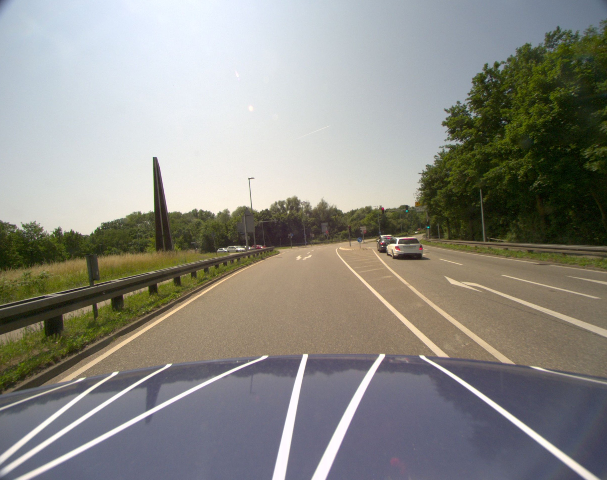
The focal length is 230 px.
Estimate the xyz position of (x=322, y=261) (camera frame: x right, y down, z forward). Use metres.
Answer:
(1.39, 1.56, 16.56)

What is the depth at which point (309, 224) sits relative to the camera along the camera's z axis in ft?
252

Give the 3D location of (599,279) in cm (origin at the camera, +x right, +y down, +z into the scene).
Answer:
(944, 126, 715)

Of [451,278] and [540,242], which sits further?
[540,242]

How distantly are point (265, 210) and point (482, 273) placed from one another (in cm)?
7215

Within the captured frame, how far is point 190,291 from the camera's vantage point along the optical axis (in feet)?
23.6

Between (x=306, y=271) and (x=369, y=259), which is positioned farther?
(x=369, y=259)

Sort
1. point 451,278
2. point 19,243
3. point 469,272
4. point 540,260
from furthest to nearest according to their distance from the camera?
point 19,243
point 540,260
point 469,272
point 451,278

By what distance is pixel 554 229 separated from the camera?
14.6m

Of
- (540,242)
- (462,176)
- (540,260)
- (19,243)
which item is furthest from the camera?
(19,243)

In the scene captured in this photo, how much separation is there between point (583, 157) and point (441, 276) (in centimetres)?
844

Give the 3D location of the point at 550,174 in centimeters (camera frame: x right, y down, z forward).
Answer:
(1236, -327, 1129)

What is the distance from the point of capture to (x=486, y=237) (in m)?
22.8

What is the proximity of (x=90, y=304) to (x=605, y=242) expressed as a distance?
80.8ft

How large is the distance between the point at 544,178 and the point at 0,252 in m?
77.5

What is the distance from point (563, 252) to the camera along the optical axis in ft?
32.3

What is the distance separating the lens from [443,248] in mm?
23259

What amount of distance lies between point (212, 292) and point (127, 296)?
3087 mm

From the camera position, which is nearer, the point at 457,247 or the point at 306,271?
the point at 306,271

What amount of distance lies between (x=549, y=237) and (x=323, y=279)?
16699 millimetres

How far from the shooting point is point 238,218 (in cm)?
7201

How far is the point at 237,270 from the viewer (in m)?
12.6

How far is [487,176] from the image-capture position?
45.0 feet
